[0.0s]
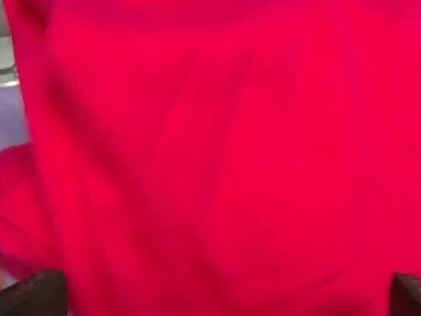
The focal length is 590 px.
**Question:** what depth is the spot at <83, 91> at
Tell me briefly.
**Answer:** It's about 7.5in away.

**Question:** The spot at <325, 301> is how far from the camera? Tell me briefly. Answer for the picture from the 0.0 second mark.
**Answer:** Estimated at 6.8in.

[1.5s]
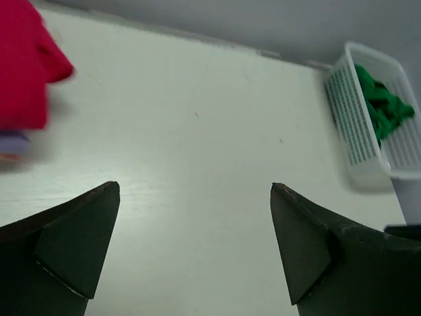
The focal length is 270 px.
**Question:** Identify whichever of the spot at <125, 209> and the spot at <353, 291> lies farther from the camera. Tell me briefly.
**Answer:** That's the spot at <125, 209>.

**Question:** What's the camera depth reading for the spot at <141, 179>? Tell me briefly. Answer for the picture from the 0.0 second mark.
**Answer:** The depth is 7.2in.

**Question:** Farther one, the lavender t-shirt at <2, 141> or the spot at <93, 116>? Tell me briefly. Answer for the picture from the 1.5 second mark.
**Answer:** Probably the spot at <93, 116>.

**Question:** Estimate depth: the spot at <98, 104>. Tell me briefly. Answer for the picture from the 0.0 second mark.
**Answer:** Its depth is about 7.4in.

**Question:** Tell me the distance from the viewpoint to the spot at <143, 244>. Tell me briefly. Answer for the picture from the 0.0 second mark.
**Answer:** I'd say 7.0in.

